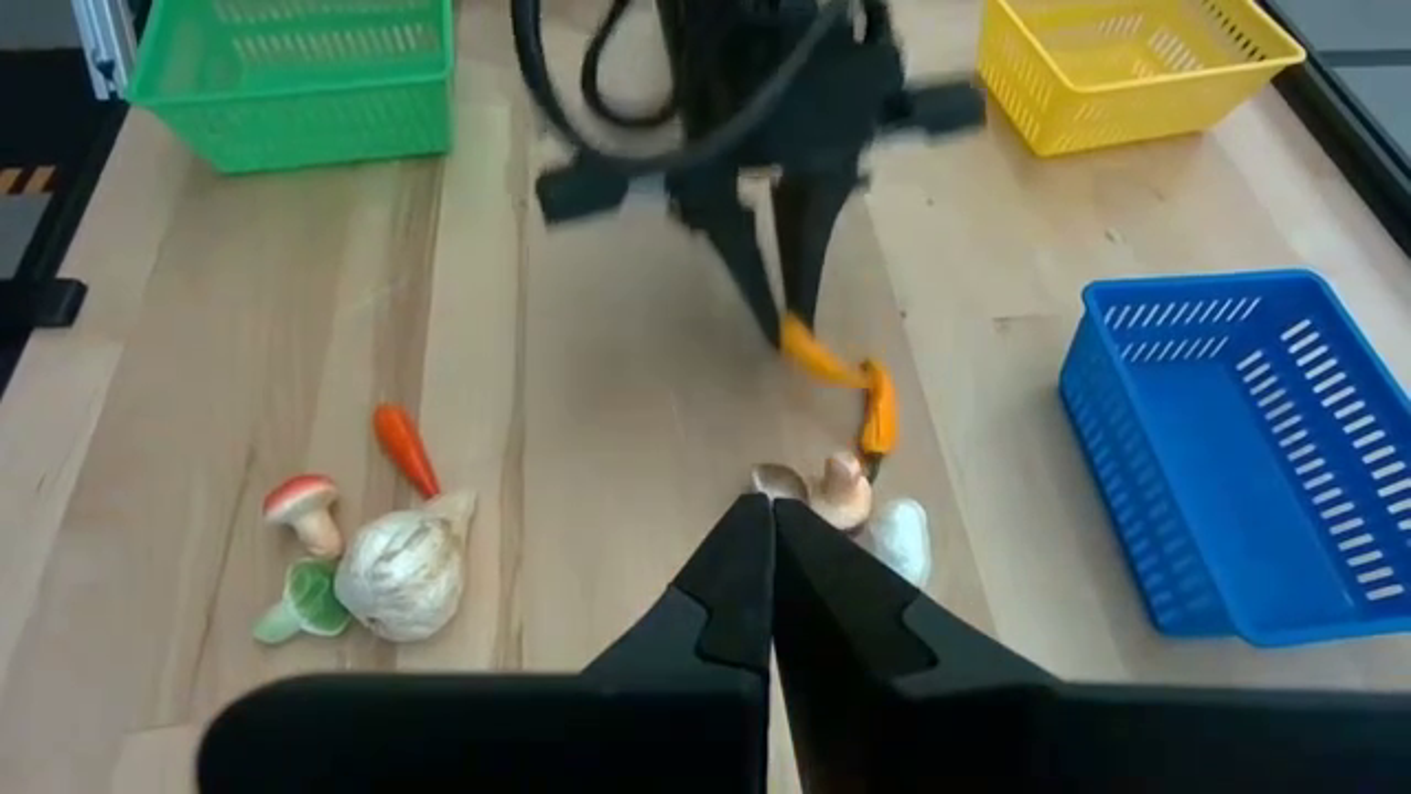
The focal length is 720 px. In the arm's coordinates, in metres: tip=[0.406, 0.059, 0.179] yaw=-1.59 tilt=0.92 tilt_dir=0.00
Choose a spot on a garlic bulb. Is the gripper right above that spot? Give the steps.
Garlic bulb: at (400, 585)
Going straight down, the gripper lands at: (746, 716)
Error right in the picture ≈ -0.119 m
Error up in the picture ≈ 0.034 m
Picture right, in the arm's axes = (cos(yaw), sin(yaw)) = (cos(-1.59), sin(-1.59)) = (-0.019, -1.000)
Picture up, in the arm's axes = (-sin(yaw), cos(yaw)) = (1.000, -0.019)
Move = error right × picture right + error up × picture up = -0.119 × (-0.019, -1.000) + 0.034 × (1.000, -0.019) = (0.036, 0.118) m
Goal = tip + move = (0.406, 0.059) + (0.036, 0.118) = (0.442, 0.177) m
Distance to move = √(0.036² + 0.118²) = 0.123 m
Lined up (within 0.02 m)? 0.123 ≥ 0.02, so no
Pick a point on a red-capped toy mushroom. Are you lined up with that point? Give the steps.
Red-capped toy mushroom: at (296, 503)
Going straight down, the gripper lands at: (746, 716)
Error right in the picture ≈ -0.173 m
Error up in the picture ≈ 0.070 m
Picture right, in the arm's axes = (cos(yaw), sin(yaw)) = (cos(-1.59), sin(-1.59)) = (-0.019, -1.000)
Picture up, in the arm's axes = (-sin(yaw), cos(yaw)) = (1.000, -0.019)
Move = error right × picture right + error up × picture up = -0.173 × (-0.019, -1.000) + 0.070 × (1.000, -0.019) = (0.073, 0.172) m
Goal = tip + move = (0.406, 0.059) + (0.073, 0.172) = (0.479, 0.231) m
Distance to move = √(0.073² + 0.172²) = 0.187 m
Lined up (within 0.02 m)? 0.187 ≥ 0.02, so no
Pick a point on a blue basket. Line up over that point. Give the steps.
Blue basket: at (1231, 395)
Going straight down, the gripper lands at: (746, 716)
Error right in the picture ≈ 0.237 m
Error up in the picture ≈ 0.145 m
Picture right, in the arm's axes = (cos(yaw), sin(yaw)) = (cos(-1.59), sin(-1.59)) = (-0.019, -1.000)
Picture up, in the arm's axes = (-sin(yaw), cos(yaw)) = (1.000, -0.019)
Move = error right × picture right + error up × picture up = 0.237 × (-0.019, -1.000) + 0.145 × (1.000, -0.019) = (0.140, -0.240) m
Goal = tip + move = (0.406, 0.059) + (0.140, -0.240) = (0.546, -0.181) m
Distance to move = √(0.140² + (-0.240)²) = 0.278 m
Lined up before the move (within 0.02 m)? 0.278 ≥ 0.02, so no
